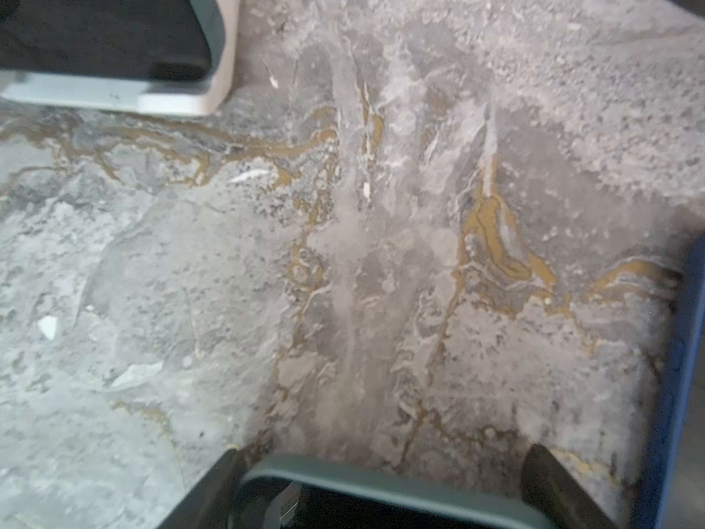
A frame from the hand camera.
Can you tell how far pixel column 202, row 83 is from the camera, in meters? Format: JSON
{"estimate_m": 0.086}
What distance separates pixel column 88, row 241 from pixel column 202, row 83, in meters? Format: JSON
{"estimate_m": 0.054}
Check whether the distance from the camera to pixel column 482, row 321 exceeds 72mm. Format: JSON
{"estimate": true}
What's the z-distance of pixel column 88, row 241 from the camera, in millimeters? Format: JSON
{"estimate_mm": 108}
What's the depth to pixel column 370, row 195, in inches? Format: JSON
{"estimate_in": 3.9}
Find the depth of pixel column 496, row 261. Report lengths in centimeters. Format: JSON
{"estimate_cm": 9.6}
